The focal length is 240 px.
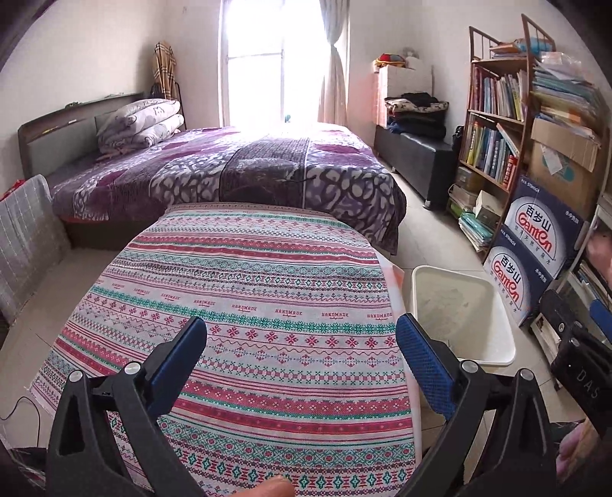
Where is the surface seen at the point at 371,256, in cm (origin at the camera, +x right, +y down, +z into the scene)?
(14.4, 0.7, 47.3)

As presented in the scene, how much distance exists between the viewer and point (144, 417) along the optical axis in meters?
0.04

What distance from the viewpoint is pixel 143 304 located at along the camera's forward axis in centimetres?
34.4

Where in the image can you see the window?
[267, 64]

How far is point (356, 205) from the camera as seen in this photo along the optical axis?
65.8 cm

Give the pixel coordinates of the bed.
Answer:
(236,168)

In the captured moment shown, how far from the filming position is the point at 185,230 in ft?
1.72

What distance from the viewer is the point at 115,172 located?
81.0 cm

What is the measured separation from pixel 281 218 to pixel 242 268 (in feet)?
0.65

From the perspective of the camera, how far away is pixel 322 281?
0.41 m

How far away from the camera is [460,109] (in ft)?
3.99

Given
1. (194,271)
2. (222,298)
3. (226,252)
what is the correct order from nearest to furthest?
(222,298)
(194,271)
(226,252)

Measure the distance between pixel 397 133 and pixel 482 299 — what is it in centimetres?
162.4

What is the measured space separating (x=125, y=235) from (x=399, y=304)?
40.69 inches

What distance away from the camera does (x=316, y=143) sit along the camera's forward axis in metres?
0.98

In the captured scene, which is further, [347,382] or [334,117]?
[334,117]

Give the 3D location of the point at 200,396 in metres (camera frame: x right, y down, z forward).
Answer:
(-0.126, 0.178, 0.233)

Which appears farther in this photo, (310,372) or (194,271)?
(194,271)

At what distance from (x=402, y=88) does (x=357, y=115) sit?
71.4 centimetres
